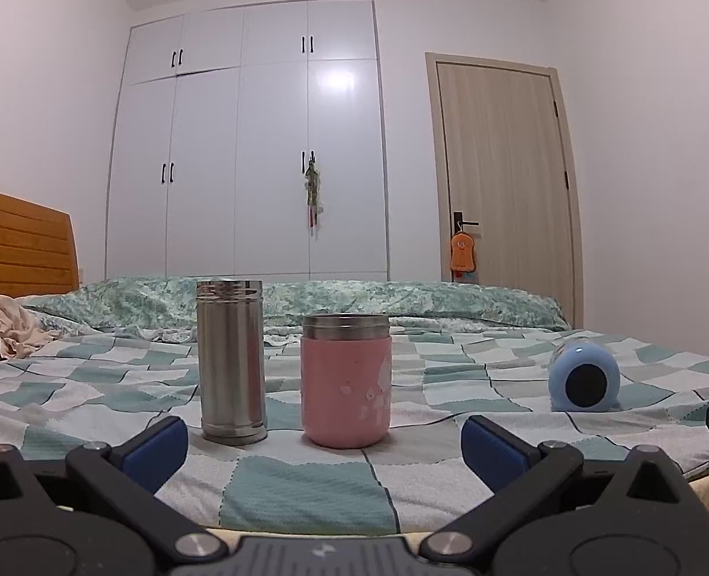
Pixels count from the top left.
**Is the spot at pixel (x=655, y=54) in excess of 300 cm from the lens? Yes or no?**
No

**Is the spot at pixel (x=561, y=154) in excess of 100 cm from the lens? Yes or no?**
Yes

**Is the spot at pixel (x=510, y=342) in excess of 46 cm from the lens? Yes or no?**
Yes

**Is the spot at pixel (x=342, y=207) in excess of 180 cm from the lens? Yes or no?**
Yes

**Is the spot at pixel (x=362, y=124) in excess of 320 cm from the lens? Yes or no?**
No

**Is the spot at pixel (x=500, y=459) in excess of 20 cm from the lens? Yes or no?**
No

